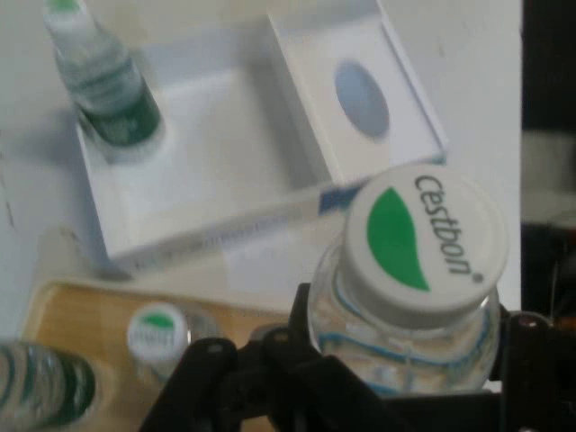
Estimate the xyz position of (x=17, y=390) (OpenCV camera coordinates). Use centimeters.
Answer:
(-16.4, 10.6, 33.2)

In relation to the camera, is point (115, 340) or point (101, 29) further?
point (115, 340)

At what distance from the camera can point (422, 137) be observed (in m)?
0.49

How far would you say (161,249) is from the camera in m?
0.45

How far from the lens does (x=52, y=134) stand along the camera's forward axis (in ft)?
1.85

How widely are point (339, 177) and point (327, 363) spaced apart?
1.205 ft

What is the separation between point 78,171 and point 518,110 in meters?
0.46

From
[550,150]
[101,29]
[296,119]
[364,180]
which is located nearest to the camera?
[101,29]

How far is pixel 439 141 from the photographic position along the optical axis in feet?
1.60

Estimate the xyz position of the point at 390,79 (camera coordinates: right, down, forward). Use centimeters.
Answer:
(9.5, -12.8, 51.4)

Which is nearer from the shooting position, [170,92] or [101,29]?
[101,29]

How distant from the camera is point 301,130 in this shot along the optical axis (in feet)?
1.77

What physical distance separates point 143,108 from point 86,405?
25.1cm

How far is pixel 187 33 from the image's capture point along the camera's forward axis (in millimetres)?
608

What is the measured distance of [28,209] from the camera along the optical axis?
53.6 centimetres

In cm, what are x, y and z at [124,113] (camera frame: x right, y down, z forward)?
(-14.0, -8.7, 46.9)

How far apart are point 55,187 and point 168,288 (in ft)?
0.52

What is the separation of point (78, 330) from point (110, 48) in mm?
248

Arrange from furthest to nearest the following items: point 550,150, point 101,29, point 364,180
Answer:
1. point 550,150
2. point 364,180
3. point 101,29

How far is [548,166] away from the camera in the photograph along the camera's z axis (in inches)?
49.37

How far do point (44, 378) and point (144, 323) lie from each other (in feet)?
0.33

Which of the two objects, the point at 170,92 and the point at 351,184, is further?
the point at 170,92

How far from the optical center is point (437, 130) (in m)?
0.49
